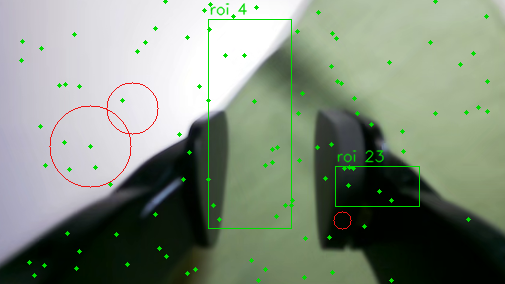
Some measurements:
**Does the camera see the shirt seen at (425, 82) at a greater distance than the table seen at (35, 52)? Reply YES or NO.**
YES

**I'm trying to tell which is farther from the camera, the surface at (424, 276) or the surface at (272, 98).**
the surface at (272, 98)

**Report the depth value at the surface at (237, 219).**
about 16.8 centimetres

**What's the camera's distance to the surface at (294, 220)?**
about 17.8 centimetres

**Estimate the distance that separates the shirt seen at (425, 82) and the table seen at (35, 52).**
about 24.5 centimetres

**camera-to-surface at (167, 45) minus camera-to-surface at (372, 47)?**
about -5.4 centimetres

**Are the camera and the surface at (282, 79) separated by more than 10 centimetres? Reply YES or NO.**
YES

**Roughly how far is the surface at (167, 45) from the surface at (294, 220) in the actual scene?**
about 11.6 centimetres

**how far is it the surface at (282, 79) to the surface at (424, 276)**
about 14.5 centimetres

